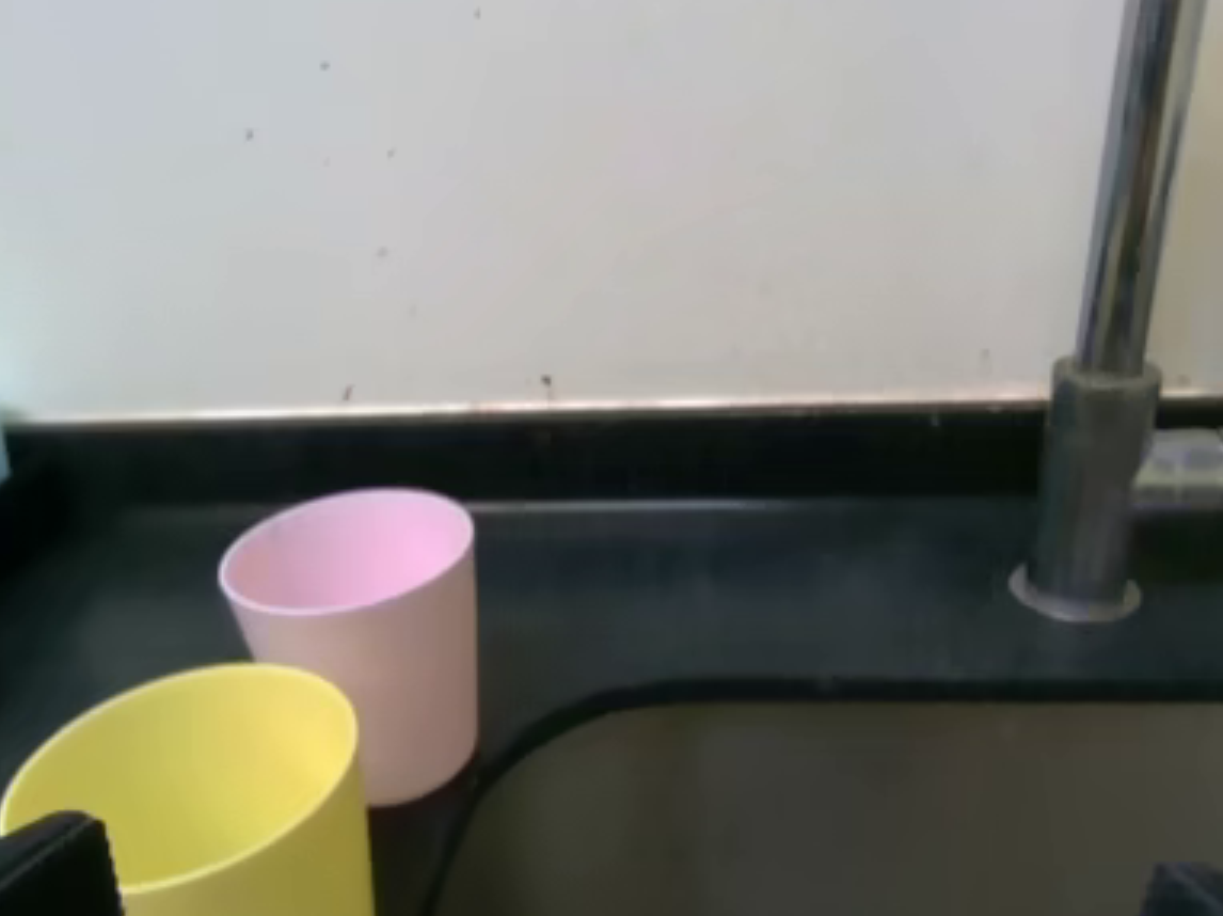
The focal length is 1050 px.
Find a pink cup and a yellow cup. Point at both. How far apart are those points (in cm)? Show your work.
Pink cup: at (347, 574), depth ≈ 33.9 cm
Yellow cup: at (203, 760), depth ≈ 27.1 cm
Gap in the image plane ≈ 4.9 cm
Depth gap = 33.9 − 27.1 = 6.8 cm
Distance = √(gap in the image plane² + depth gap²) = √(4.9² + 6.8²) = 8.4 cm
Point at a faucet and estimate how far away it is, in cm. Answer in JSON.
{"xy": [1122, 469], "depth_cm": 37.6}
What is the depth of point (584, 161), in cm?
45.7
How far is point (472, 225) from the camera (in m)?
0.473
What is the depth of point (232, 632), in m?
0.439
